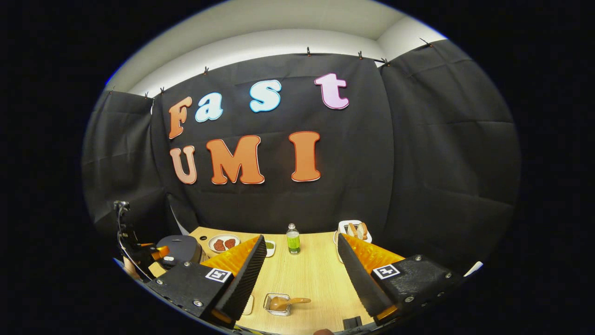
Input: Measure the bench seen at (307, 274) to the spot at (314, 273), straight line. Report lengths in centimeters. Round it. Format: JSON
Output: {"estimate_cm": 3}
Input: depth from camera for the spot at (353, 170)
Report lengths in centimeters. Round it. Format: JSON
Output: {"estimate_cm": 81}
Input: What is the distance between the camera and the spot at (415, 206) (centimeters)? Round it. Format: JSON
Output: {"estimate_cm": 62}
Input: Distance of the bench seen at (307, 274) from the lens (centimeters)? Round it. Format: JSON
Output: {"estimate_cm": 49}
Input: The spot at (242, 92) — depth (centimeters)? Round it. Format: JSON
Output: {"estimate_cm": 75}
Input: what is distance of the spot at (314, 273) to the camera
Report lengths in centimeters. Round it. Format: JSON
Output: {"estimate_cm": 49}
